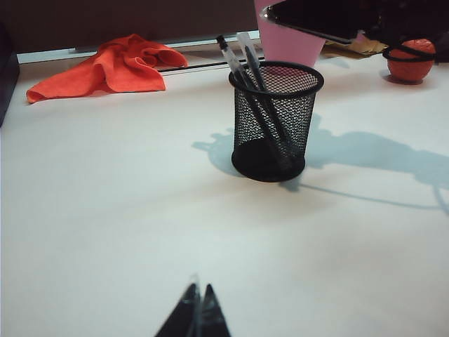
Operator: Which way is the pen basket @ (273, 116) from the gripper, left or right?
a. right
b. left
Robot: a. right
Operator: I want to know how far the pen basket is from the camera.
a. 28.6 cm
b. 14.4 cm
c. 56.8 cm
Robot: a. 28.6 cm
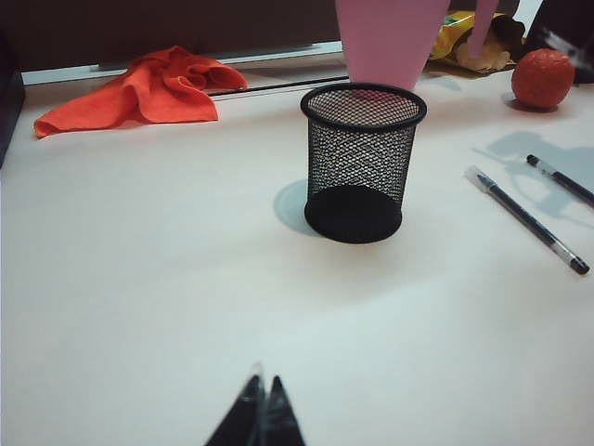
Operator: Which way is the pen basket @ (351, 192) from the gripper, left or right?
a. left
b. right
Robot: b. right
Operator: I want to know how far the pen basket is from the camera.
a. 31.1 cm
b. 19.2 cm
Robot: a. 31.1 cm
